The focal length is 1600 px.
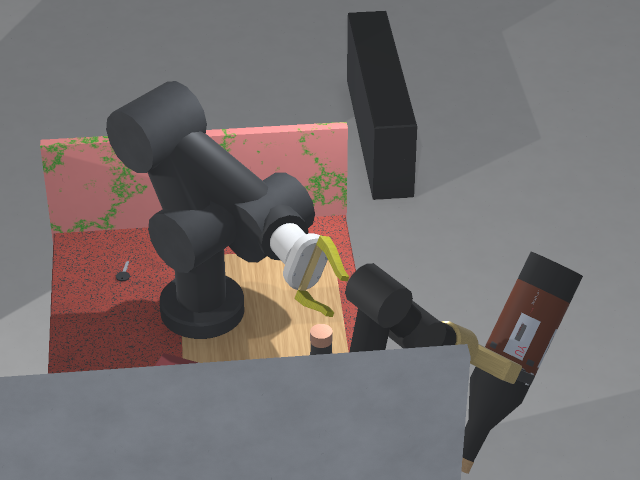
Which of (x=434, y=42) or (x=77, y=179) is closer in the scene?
(x=77, y=179)

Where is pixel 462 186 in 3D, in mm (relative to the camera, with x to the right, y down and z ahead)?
(388, -146, 4350)

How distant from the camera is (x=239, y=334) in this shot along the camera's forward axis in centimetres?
259.7

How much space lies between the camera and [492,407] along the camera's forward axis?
208.7 centimetres

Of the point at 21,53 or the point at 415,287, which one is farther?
the point at 21,53

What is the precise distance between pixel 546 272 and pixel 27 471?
73.0cm

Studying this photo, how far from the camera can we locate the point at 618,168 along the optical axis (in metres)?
4.416

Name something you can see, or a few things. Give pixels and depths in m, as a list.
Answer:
- bottle [518,345]: 2.077 m

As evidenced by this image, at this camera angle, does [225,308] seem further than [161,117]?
Yes

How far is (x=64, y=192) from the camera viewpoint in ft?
9.291

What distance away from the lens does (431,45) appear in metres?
4.921

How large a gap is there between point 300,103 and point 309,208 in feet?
7.078

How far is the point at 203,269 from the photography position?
2532 millimetres

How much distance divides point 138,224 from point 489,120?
191.8 centimetres

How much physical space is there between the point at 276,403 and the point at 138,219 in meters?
1.221

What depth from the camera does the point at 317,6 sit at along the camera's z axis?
5.105 m

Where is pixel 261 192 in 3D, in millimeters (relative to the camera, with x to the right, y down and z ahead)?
(-92, -74, 2505)

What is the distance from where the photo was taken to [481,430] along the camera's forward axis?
2.101m
